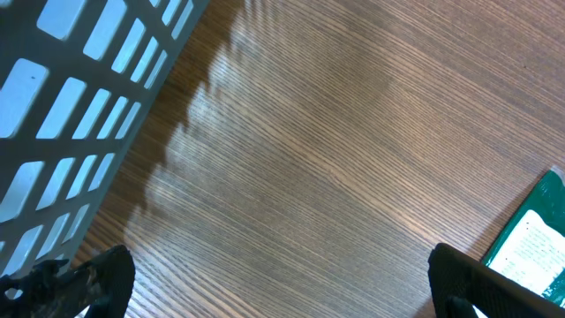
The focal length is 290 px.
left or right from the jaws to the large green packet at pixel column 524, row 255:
right
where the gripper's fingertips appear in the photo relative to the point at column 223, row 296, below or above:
above
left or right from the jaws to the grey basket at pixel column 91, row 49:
left
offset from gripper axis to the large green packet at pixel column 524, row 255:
right: 0.209 meters, down: 0.109 meters
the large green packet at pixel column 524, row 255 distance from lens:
0.244 meters
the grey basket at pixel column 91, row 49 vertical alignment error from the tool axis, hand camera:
up: 0.060 meters
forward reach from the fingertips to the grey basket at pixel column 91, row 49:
0.069 meters
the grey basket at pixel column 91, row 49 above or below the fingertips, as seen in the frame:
above
